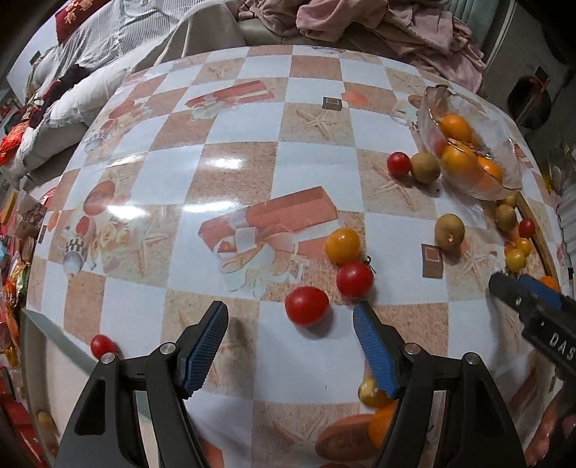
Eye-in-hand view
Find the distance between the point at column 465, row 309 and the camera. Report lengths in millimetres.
124

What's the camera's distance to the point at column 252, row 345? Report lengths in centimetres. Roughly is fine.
12

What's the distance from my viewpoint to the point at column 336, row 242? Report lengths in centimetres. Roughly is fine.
13

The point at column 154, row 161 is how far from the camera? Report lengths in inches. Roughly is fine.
7

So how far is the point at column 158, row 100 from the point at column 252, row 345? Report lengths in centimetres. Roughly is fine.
31

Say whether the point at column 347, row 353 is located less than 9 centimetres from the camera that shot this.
No

